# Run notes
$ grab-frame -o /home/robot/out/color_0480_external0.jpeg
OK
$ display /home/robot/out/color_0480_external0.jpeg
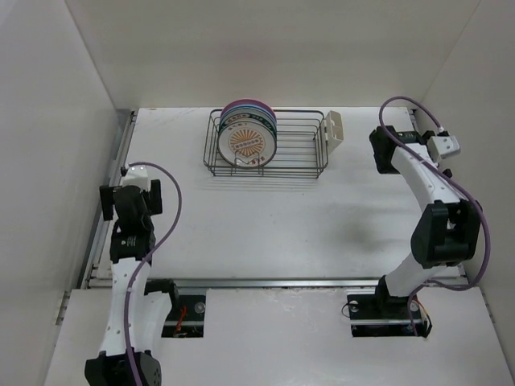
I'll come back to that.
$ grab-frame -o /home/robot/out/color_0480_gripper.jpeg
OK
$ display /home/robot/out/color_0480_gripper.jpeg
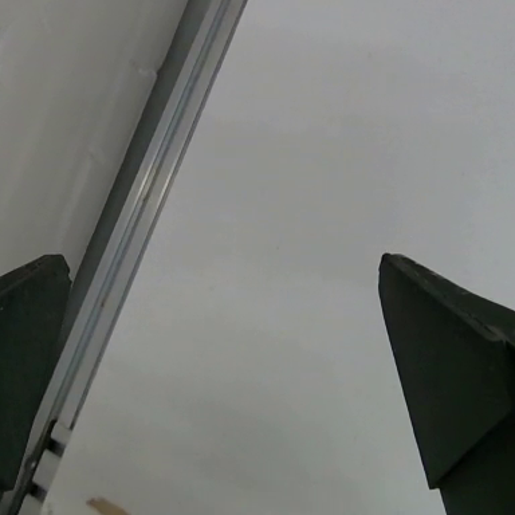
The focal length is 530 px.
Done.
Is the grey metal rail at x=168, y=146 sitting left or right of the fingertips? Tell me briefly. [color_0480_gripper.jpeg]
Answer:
The lateral correction needed for the grey metal rail at x=168, y=146 is to the left.
